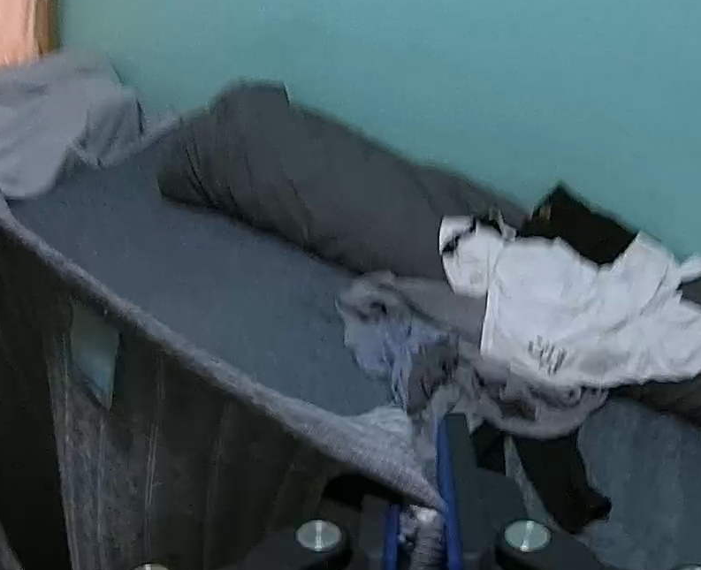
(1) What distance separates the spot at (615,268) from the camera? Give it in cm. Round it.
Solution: 103 centimeters.
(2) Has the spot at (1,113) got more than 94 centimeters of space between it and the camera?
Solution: Yes.
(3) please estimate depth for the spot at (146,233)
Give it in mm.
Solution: 1162 millimeters.
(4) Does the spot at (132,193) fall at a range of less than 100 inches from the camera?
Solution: Yes.
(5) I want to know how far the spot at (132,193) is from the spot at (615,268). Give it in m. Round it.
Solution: 1.14 meters.
